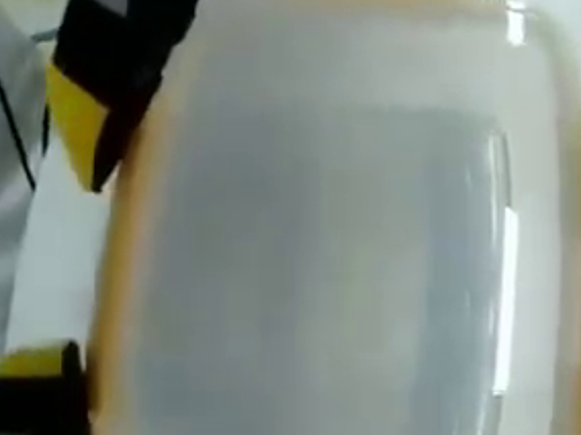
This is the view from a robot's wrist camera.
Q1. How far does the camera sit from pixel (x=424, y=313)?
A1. 6.7 inches

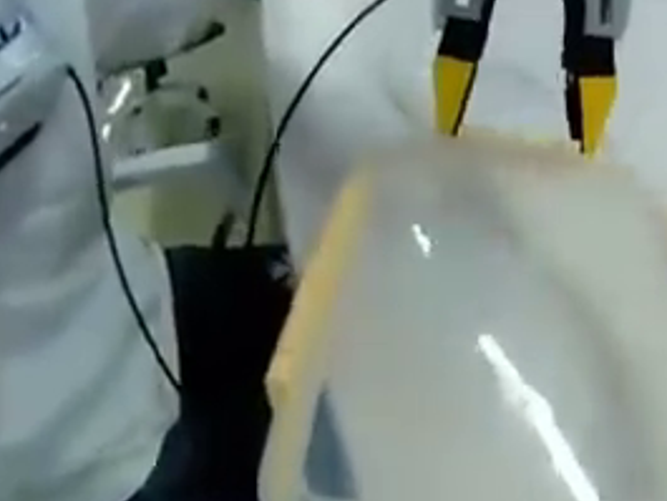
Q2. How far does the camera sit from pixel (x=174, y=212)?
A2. 62.7 inches

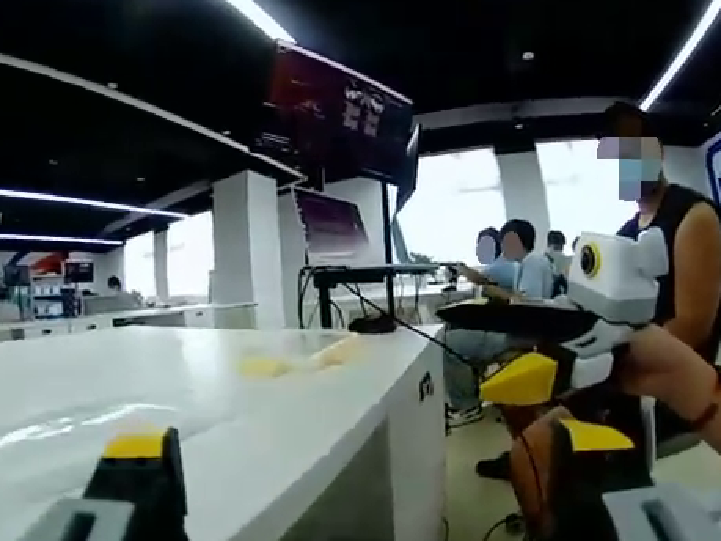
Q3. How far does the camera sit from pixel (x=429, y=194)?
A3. 181.3 inches

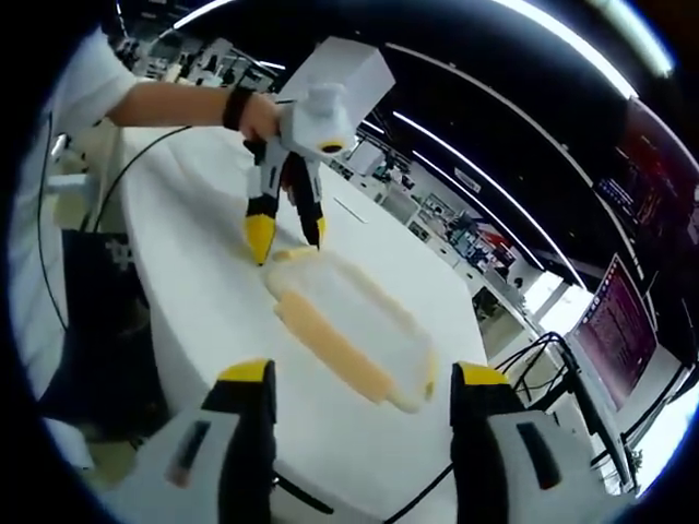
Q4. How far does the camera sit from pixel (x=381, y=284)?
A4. 15.0 inches

